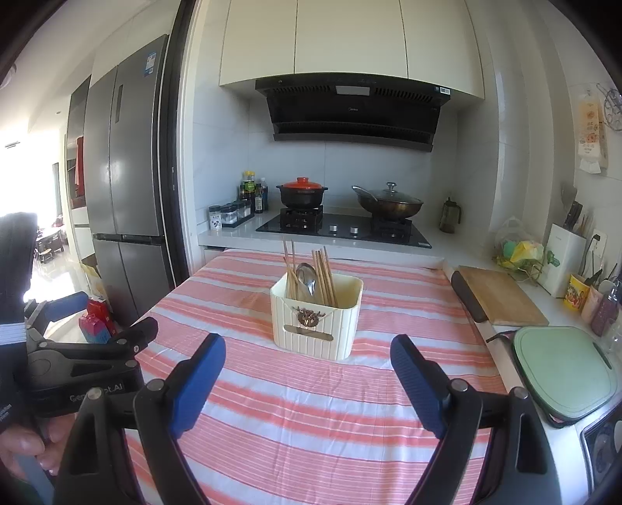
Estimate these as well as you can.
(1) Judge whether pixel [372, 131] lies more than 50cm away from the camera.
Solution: Yes.
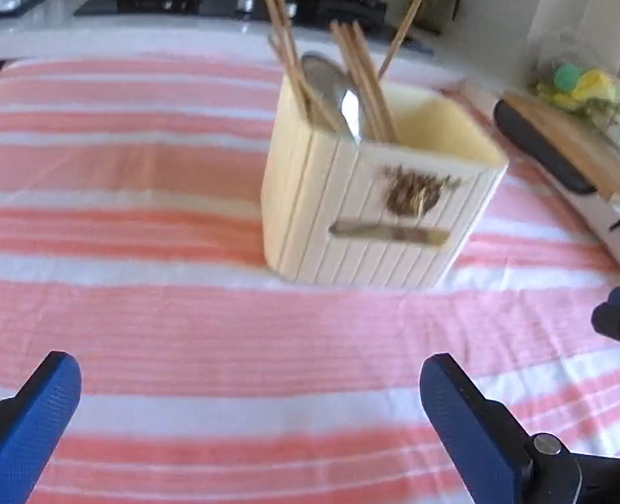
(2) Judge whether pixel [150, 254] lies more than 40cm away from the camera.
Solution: No.
